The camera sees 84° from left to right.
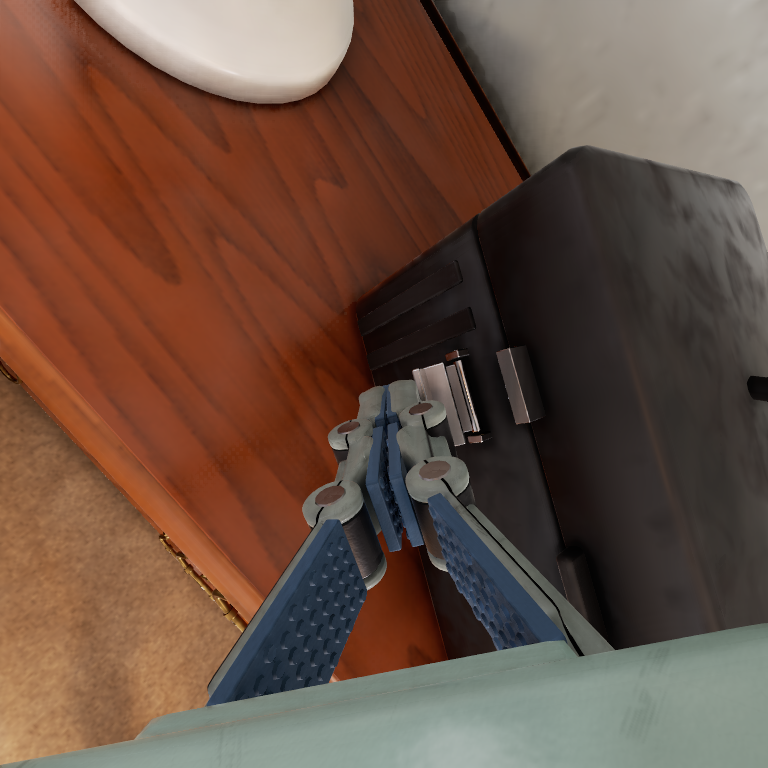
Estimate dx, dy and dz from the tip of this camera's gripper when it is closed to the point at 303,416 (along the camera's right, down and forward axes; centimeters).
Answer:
(-5.6, 0.4, 10.5)

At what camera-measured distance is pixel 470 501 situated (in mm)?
106

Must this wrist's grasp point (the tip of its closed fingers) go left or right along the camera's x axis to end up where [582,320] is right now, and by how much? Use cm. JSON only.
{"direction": "right", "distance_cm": 7.5}

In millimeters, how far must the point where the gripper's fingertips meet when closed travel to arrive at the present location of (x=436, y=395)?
27

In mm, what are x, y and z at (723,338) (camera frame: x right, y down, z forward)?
(164, -22, 207)

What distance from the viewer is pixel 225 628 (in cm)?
91.2

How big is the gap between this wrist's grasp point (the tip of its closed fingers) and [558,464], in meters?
0.081

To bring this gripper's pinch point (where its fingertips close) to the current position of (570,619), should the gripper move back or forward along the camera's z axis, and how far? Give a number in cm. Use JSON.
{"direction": "back", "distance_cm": 10.0}

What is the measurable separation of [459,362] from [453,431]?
52 millimetres

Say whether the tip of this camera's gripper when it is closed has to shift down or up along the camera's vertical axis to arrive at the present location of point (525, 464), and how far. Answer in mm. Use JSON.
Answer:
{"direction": "down", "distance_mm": 22}

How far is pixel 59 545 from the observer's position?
0.790m

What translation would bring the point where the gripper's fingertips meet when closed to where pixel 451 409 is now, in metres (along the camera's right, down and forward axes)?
(0.025, -0.006, 0.013)

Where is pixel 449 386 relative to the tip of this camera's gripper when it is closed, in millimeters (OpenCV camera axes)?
(24, -16, 13)

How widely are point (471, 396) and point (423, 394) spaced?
0.183 feet

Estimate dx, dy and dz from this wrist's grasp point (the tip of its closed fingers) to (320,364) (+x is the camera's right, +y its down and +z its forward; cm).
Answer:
(-4.7, -3.0, 11.8)

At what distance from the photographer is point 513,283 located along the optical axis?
0.194m

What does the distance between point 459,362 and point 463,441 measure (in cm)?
5.5

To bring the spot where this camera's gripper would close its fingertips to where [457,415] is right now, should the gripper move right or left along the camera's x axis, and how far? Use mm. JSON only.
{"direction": "right", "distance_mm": 27}

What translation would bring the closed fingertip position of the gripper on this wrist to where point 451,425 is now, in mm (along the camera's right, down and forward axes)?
(25, 1, 14)

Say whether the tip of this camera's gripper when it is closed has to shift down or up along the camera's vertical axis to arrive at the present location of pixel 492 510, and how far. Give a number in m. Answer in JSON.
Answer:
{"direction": "down", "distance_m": 0.051}
